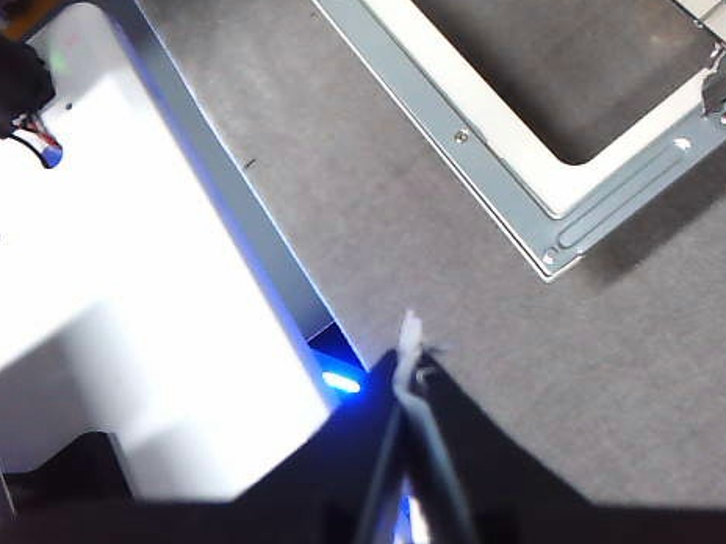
What's the distance from my viewpoint to the spot at [679, 375]? No need to be exact. Don't use digits. -> Thirty-two centimetres.
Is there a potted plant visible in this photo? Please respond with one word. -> No
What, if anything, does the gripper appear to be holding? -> Nothing clearly visible.
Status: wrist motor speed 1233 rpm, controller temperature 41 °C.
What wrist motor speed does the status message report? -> 1233 rpm
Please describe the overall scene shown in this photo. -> The photo looks down at a plain grey-brown surface, with a bright white panel on the left and part of a pale frame with a metallic grey border at the upper right. A vivid blue glow appears beside the white panel. Dark, blurry gripper parts extend into view from the bottom edge.
